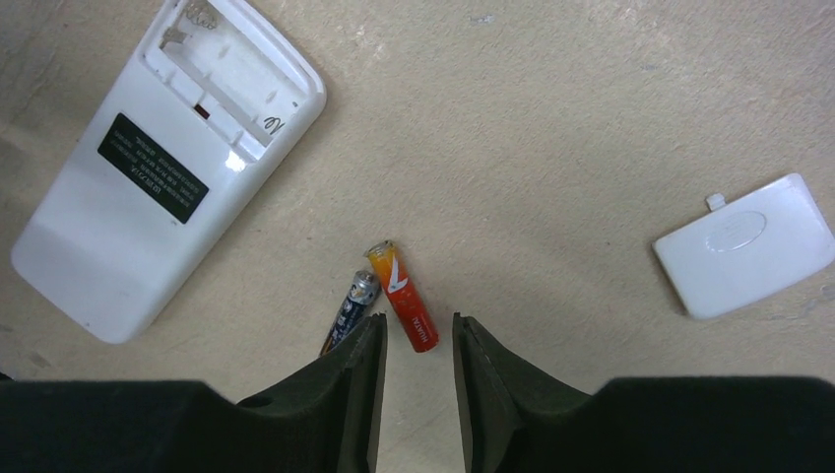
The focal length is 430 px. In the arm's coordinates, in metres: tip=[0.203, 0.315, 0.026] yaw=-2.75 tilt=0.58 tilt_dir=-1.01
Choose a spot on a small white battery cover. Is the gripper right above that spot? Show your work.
Small white battery cover: at (757, 245)
Going straight down, the gripper lands at: (422, 311)
Error right in the picture ≈ 0.112 m
Error up in the picture ≈ 0.026 m
Picture right, in the arm's axes = (cos(yaw), sin(yaw)) = (cos(-2.75), sin(-2.75)) = (-0.924, -0.382)
Picture up, in the arm's axes = (-sin(yaw), cos(yaw)) = (0.382, -0.924)
Move = error right × picture right + error up × picture up = 0.112 × (-0.924, -0.382) + 0.026 × (0.382, -0.924) = (-0.094, -0.067) m
Goal = tip + move = (0.203, 0.315) + (-0.094, -0.067) = (0.109, 0.248) m
Length of the move = √((-0.094)² + (-0.067)²) = 0.115 m
Lined up (within 0.02 m)? 0.115 ≥ 0.02, so no
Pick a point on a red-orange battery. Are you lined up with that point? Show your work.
Red-orange battery: at (384, 255)
Going straight down, the gripper lands at: (422, 311)
Error right in the picture ≈ -0.013 m
Error up in the picture ≈ 0.021 m
Picture right, in the arm's axes = (cos(yaw), sin(yaw)) = (cos(-2.75), sin(-2.75)) = (-0.924, -0.382)
Picture up, in the arm's axes = (-sin(yaw), cos(yaw)) = (0.382, -0.924)
Move = error right × picture right + error up × picture up = -0.013 × (-0.924, -0.382) + 0.021 × (0.382, -0.924) = (0.020, -0.014) m
Goal = tip + move = (0.203, 0.315) + (0.020, -0.014) = (0.223, 0.301) m
Length of the move = √(0.020² + (-0.014)²) = 0.024 m
Lined up (within 0.02 m)? 0.024 ≥ 0.02, so no
